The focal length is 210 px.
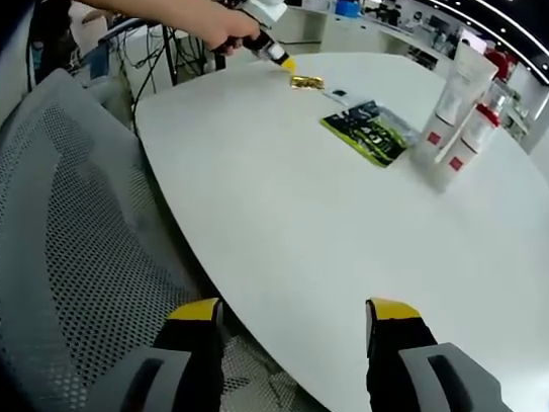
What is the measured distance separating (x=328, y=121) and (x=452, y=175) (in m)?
0.185

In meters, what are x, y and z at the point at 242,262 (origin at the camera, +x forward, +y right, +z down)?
(0.170, -0.027, 0.046)

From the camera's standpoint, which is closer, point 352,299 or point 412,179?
point 352,299

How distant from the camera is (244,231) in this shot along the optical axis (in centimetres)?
18.6

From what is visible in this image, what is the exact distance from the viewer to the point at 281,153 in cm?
24.2

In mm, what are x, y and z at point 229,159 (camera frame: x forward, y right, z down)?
(235, -52, -52)

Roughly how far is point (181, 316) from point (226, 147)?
20.2cm

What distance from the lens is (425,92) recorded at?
0.434 m

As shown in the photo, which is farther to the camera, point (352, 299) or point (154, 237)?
point (154, 237)

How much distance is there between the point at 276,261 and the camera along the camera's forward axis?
6.76 inches

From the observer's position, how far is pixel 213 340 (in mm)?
71

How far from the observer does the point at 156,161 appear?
23.3 centimetres

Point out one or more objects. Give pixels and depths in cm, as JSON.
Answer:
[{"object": "white table", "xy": [353, 223], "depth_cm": 19.3}]

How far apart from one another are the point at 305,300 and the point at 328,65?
52.2cm

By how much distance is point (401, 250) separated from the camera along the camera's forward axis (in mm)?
177

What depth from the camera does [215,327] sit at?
79 mm

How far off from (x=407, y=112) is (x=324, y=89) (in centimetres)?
17.4

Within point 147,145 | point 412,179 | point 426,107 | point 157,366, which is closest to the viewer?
point 157,366
